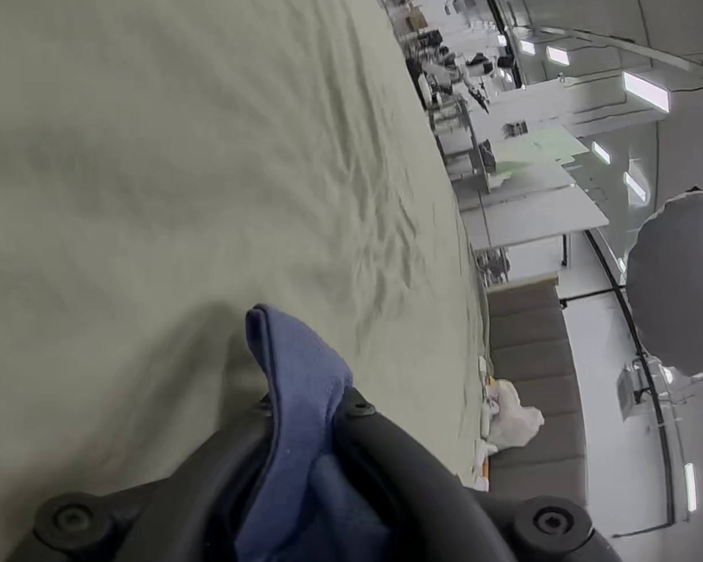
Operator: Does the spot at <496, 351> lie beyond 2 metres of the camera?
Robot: no
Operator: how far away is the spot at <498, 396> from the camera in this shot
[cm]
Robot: 92.9 centimetres
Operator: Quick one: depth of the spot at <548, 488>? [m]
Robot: 0.769 metres
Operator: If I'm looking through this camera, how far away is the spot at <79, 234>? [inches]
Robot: 3.4 inches
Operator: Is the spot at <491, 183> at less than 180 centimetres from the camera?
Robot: no
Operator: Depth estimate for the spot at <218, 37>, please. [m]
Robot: 0.161 metres
